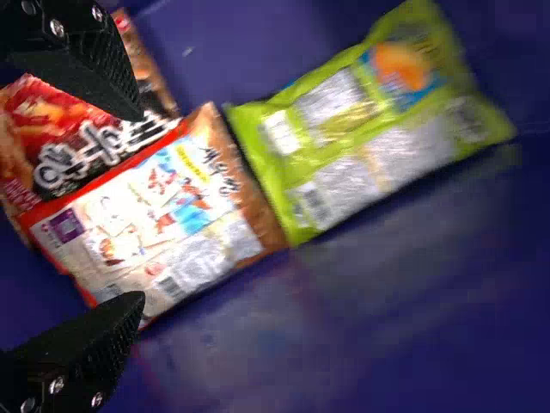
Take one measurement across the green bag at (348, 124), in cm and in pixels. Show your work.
Actual size ≈ 24.1 cm
Edges: (255, 172), (465, 66)
Size in pixels = √((465 - 255)² + (172 - 66)²) = 235 px
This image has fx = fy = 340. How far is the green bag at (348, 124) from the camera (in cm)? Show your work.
Distance = focal length × actual size / size in pixels = 340 × 24.1 / 235 = 34.9 cm
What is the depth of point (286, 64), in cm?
37.2
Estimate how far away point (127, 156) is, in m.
0.341
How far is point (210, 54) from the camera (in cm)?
36.6
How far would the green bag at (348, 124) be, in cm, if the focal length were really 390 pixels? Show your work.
Distance = focal length × actual size / size in pixels = 390 × 24.1 / 235 = 40.0 cm
